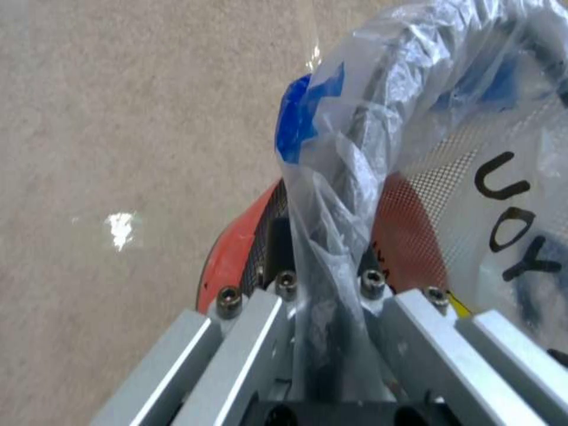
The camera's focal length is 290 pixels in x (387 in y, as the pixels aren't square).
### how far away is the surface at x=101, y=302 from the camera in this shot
Approximately 38.4 cm.

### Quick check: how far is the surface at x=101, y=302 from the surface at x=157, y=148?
Approximately 18.3 cm.

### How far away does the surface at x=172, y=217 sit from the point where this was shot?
Approximately 43.5 cm.

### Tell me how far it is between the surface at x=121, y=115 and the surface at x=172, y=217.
Approximately 14.5 cm.

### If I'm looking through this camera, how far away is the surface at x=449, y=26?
Approximately 10.7 cm.

